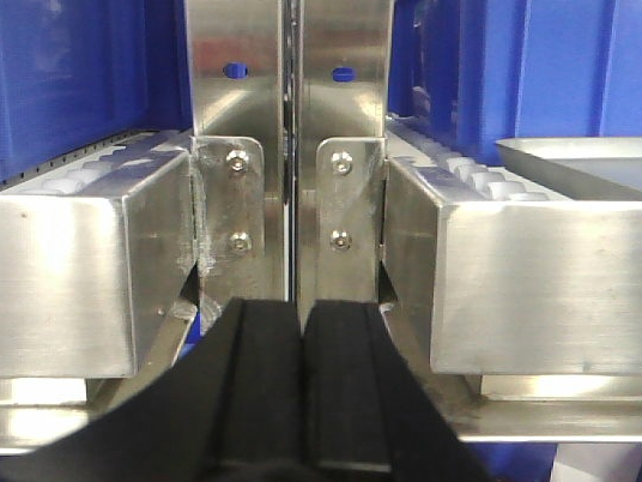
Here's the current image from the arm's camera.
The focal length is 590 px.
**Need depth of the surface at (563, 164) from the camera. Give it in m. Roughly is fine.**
0.38

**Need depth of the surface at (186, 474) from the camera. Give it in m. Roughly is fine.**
0.06

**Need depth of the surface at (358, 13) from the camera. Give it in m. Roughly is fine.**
0.31

